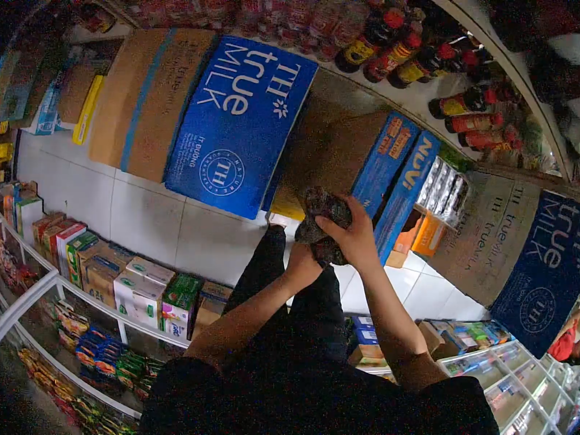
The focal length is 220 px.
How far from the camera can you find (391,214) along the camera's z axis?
0.36 meters

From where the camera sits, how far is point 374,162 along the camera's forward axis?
333 millimetres

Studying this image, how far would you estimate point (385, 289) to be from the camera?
297 mm

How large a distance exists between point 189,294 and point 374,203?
93.8 centimetres

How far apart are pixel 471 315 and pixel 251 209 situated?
6.795 ft

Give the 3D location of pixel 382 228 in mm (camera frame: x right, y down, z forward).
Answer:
(160, 18, 366)

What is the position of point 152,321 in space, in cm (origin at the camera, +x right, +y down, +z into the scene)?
(-66.3, 49.1, 83.3)

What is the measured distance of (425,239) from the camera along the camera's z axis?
67.4 centimetres

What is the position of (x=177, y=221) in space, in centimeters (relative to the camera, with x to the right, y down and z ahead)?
(-60.5, 2.1, 109.3)

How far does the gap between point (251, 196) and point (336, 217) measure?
27.6cm

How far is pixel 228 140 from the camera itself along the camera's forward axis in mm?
484

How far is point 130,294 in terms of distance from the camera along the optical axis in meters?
0.80

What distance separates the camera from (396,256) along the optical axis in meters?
0.67

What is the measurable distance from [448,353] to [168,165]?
6.007ft

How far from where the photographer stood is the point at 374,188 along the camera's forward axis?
1.133ft

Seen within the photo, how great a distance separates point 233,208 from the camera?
0.54m

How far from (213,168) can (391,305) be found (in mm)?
464
